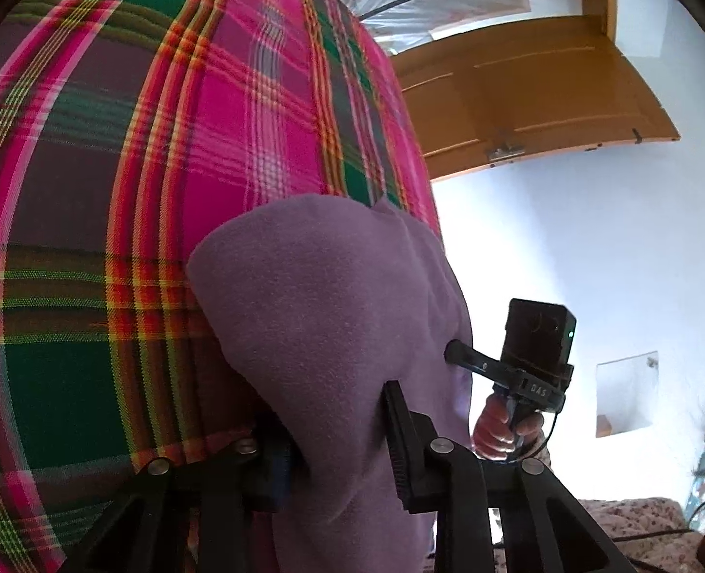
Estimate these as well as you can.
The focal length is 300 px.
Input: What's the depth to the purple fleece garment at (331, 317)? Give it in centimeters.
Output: 11.0
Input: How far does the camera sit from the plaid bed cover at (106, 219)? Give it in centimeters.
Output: 8.0
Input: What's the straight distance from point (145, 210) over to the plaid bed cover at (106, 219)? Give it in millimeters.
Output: 17
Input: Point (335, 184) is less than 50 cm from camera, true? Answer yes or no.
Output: Yes
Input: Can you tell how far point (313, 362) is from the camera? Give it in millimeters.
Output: 102
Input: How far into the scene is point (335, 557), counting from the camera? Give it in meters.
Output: 0.092
